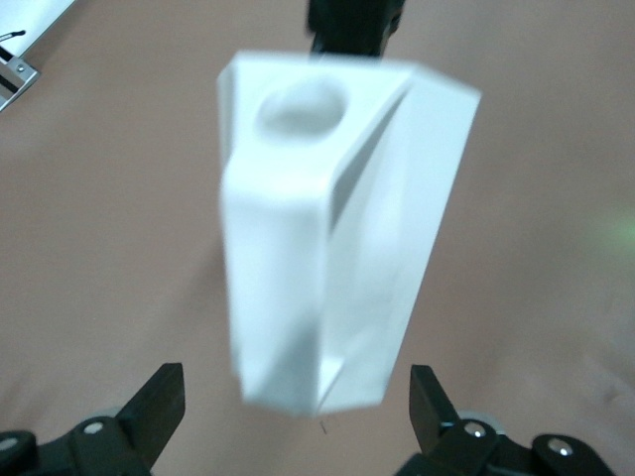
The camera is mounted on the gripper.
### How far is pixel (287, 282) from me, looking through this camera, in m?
0.167

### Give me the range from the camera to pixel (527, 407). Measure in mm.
584

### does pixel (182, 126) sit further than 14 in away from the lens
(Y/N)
Y

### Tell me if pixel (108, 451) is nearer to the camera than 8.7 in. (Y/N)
Y

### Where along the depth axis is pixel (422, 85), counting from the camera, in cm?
16.8

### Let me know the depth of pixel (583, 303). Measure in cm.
61.2

